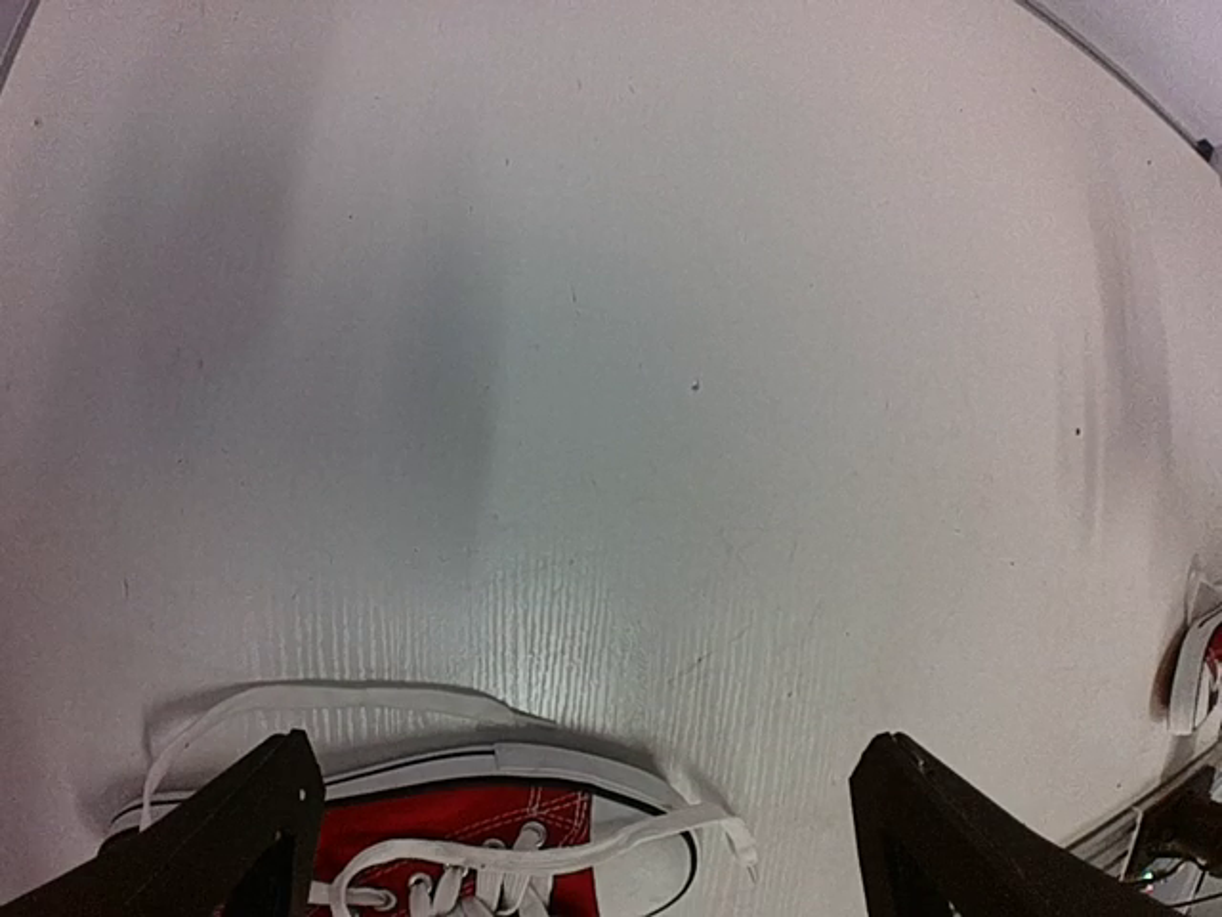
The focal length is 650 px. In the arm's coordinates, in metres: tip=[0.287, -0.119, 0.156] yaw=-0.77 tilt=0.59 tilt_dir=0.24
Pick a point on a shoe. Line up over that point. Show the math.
Shoe: at (531, 830)
Going straight down, the gripper lands at: (461, 601)
Offset right in the image ~ 0.017 m
Offset up in the image ~ -0.082 m
Image right, in the arm's axes = (cos(yaw), sin(yaw)) = (cos(-0.77), sin(-0.77)) = (0.718, -0.696)
Image up, in the arm's axes = (-sin(yaw), cos(yaw)) = (0.696, 0.718)
Move = offset right * image right + offset up * image up = 0.017 * (0.718, -0.696) + (-0.082) * (0.696, 0.718) = (-0.045, -0.071) m
New position = tip + move = (0.287, -0.119) + (-0.045, -0.071) = (0.242, -0.190) m
Length of the move = sqrt((-0.045)**2 + (-0.071)**2) = 0.084 m
Already lined up (within 0.02 m)? 0.084 >= 0.02, so no
